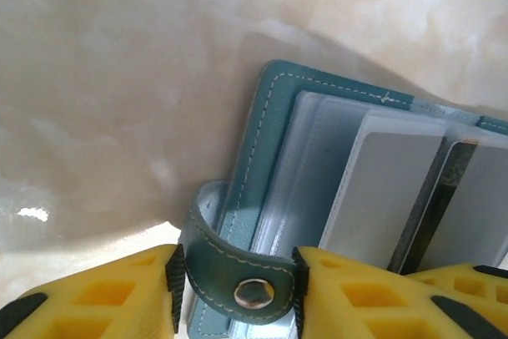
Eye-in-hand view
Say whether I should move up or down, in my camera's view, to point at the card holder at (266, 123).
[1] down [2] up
[2]
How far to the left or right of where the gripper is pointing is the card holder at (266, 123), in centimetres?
0.8 centimetres right
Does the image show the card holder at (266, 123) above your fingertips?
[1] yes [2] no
[1]
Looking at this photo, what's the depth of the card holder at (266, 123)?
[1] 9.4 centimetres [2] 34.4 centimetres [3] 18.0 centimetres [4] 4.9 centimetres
[1]
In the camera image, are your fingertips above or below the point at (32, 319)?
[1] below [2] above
[2]
